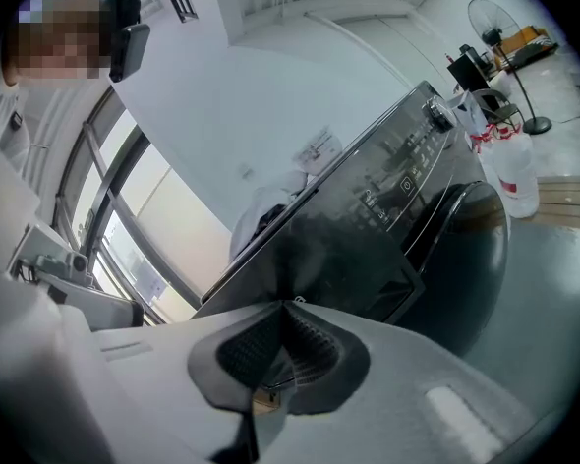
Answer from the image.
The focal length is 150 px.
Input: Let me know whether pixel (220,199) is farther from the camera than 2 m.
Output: no
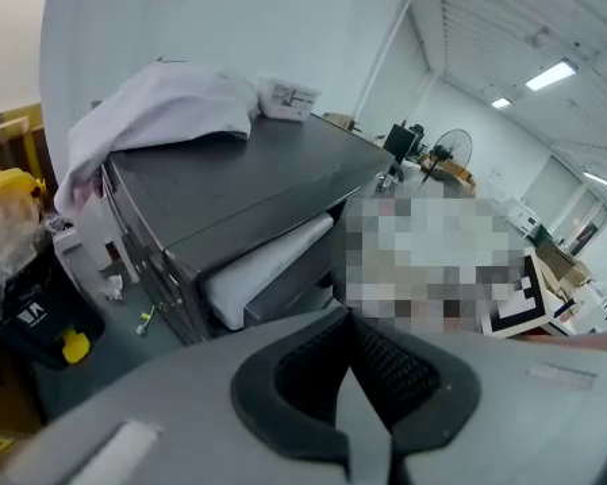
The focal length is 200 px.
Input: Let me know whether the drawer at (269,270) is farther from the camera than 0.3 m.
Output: no
